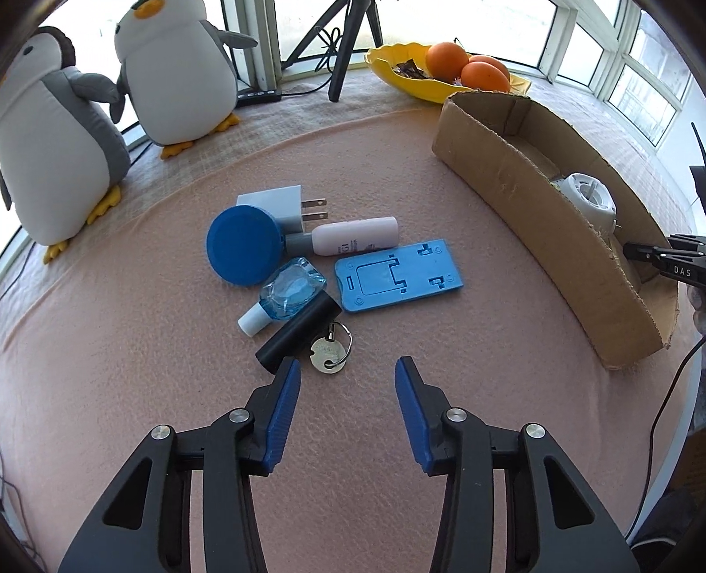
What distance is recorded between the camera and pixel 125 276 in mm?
166

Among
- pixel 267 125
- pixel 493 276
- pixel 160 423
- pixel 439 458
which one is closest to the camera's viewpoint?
pixel 439 458

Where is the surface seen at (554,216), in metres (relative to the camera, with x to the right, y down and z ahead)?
(0.134, -0.047, 0.140)

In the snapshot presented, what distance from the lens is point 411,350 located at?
150mm

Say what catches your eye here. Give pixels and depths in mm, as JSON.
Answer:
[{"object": "key", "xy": [329, 353], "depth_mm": 145}, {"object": "black tube", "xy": [298, 331], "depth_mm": 138}, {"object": "blue phone stand", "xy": [397, 275], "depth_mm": 166}]

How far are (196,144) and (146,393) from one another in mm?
268

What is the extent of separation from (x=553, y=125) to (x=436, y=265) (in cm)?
25.7

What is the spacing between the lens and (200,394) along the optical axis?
0.133 meters

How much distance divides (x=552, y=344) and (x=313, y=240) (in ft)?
0.586

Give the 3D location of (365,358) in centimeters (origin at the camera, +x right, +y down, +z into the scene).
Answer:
(0.7, 4.0, 14.8)

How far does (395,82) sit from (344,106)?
0.225 ft

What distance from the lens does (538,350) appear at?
0.491 ft

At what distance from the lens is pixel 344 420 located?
0.132m

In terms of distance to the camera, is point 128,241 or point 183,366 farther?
point 128,241

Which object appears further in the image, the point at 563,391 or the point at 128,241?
the point at 128,241

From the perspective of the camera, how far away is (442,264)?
167 mm

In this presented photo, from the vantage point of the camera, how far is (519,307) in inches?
6.45

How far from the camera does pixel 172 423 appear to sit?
123mm
